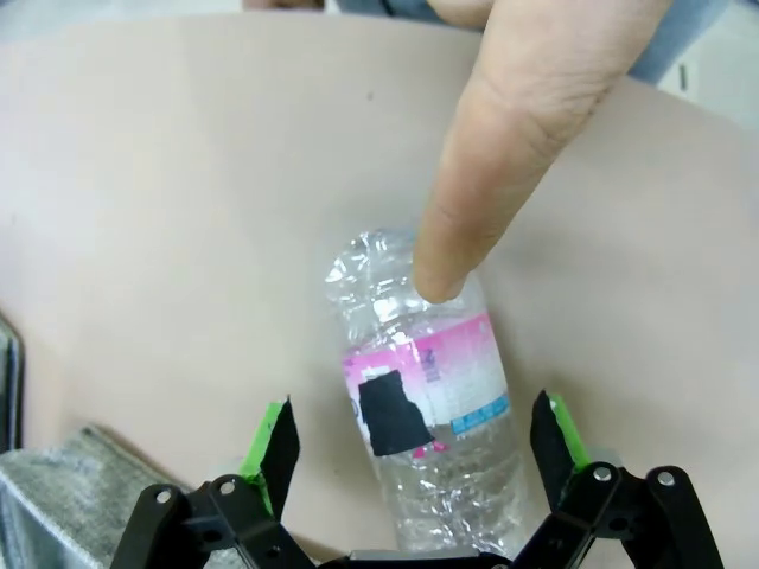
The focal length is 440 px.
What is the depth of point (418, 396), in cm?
12.4
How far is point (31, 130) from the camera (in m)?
0.266
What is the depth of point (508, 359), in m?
0.171
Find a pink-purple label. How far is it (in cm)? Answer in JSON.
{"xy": [448, 368], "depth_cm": 12.5}
